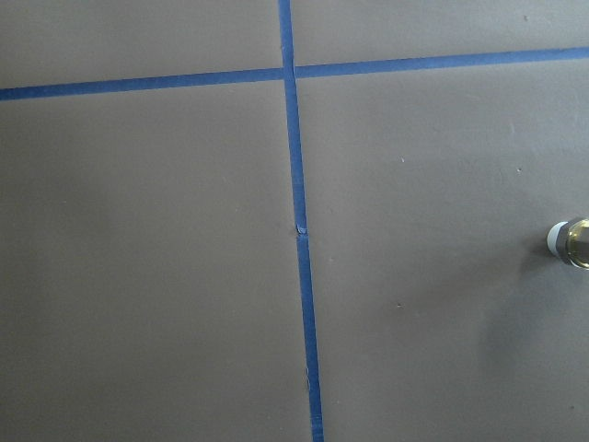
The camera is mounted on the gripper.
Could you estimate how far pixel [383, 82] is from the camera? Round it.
36 cm

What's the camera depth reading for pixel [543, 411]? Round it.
37 cm

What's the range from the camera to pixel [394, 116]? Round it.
36 cm

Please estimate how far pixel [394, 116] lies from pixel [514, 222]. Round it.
14 cm

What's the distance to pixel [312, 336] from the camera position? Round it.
36 cm

